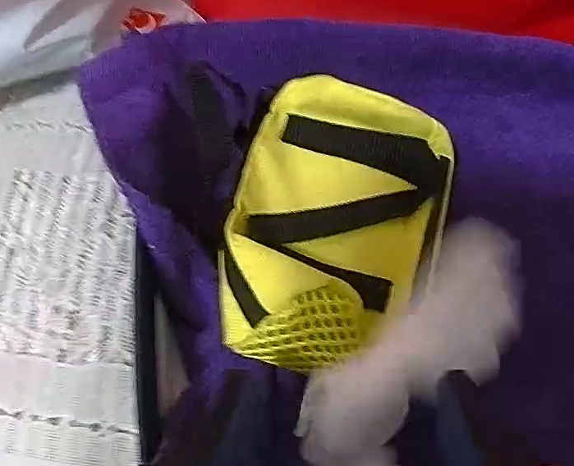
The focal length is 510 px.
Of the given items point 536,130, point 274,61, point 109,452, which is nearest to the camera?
point 109,452

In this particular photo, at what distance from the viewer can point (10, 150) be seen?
19.7cm

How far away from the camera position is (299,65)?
0.19 metres

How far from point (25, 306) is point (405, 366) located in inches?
5.27

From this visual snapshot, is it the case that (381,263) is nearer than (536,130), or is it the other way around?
(381,263)

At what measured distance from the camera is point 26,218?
0.18 meters

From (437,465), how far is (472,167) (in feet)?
0.41

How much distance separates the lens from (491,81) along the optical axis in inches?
8.36

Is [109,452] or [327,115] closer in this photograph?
[109,452]

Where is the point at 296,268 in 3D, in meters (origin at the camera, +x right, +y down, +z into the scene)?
(0.003, 0.010, 0.144)

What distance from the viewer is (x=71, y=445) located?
5.68 inches

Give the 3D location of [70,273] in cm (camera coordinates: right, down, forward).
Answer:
(-8.0, 1.4, 17.4)

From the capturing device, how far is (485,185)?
20.2 cm

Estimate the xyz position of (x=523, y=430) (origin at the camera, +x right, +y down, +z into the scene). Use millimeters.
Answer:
(81, 69, 152)

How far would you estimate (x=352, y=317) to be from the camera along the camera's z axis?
141 mm

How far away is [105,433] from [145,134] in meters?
0.10

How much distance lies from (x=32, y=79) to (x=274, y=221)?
6.06 inches

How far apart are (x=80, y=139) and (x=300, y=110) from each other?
97mm

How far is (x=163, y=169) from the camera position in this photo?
15.2cm

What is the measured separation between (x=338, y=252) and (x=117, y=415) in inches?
3.54

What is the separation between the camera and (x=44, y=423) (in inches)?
5.78

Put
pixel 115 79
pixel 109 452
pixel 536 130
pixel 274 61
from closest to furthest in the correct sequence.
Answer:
pixel 109 452
pixel 115 79
pixel 274 61
pixel 536 130

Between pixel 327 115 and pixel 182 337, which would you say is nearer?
pixel 182 337
